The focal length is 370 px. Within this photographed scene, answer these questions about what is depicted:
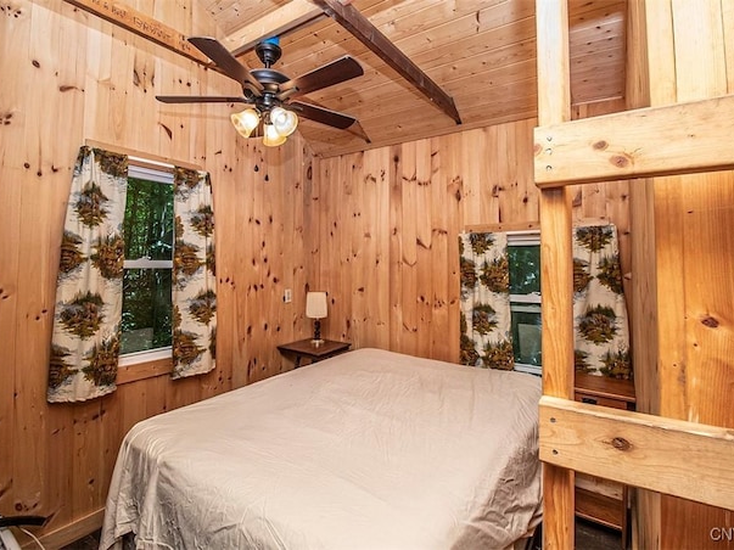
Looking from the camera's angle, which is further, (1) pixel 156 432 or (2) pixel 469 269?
(2) pixel 469 269

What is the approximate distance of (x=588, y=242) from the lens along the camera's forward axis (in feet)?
8.03

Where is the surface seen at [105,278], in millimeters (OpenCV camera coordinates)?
(-1550, 17, 2210)

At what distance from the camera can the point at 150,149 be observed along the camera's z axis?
2.50 meters

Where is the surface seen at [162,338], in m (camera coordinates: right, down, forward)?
(-1.47, 0.46, 2.68)

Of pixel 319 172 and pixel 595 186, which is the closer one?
pixel 595 186

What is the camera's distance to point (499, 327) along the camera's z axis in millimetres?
2799

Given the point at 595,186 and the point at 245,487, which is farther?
the point at 595,186

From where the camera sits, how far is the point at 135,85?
2.42 metres

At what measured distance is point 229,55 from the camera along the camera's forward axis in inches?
57.3

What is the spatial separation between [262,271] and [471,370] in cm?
195

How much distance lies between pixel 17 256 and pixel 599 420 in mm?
2636

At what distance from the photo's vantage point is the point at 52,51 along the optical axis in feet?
6.80

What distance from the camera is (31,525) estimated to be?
1.84m

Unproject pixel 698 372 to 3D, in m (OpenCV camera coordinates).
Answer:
(0.70, 0.21, 0.78)

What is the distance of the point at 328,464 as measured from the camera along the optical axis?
1430 millimetres

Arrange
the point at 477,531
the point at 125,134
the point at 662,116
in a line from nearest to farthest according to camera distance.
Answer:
the point at 662,116 → the point at 477,531 → the point at 125,134

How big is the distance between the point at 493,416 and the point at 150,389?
2.21 metres

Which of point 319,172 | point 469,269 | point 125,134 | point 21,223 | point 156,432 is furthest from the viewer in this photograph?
point 319,172

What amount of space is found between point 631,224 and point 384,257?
1.91 m

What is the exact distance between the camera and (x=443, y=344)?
10.3 feet

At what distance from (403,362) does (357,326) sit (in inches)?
34.2

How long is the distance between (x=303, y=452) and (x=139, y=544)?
2.35ft
